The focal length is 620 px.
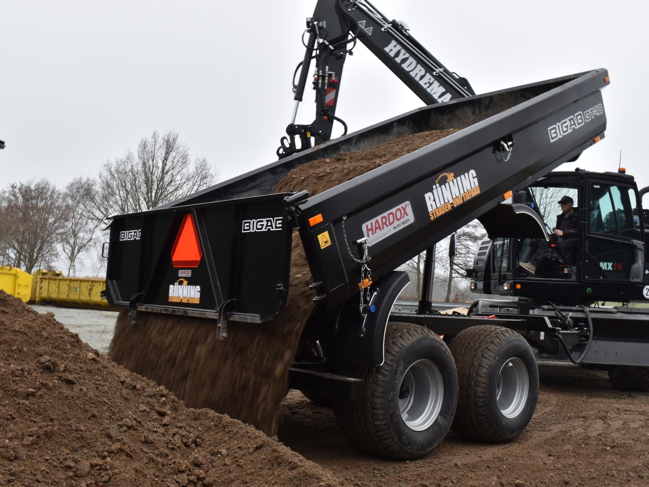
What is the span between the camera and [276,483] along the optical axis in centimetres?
323

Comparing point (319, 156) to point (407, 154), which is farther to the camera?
point (319, 156)

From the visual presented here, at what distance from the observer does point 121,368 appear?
13.9 ft

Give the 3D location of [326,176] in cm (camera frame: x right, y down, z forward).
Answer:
(1, -61, 560)

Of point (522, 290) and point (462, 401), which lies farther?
point (522, 290)

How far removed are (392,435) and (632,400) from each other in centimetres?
466

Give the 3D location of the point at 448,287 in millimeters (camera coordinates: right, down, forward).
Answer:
(4893, 1728, 24435)

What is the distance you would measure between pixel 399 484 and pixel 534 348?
3.84 meters

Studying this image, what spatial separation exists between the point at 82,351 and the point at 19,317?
0.58m

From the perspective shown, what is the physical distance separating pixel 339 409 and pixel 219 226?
59.0 inches

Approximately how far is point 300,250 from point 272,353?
0.88 m

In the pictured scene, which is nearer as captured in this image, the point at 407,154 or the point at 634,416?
the point at 407,154

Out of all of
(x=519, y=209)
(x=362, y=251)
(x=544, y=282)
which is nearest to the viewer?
(x=362, y=251)

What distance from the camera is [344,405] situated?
13.5 ft

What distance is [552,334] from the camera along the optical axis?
6.83 m

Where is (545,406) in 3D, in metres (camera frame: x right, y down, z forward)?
(2.35, 1.74, 6.61)

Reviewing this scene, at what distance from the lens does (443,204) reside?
4.68 m

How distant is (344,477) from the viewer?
150 inches

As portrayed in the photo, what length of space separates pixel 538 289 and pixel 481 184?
3.03m

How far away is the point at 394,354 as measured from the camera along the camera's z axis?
4081mm

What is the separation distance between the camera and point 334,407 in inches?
164

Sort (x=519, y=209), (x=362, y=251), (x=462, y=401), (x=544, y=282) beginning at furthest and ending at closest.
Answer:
(x=544, y=282) → (x=519, y=209) → (x=462, y=401) → (x=362, y=251)

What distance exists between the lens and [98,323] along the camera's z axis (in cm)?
1493
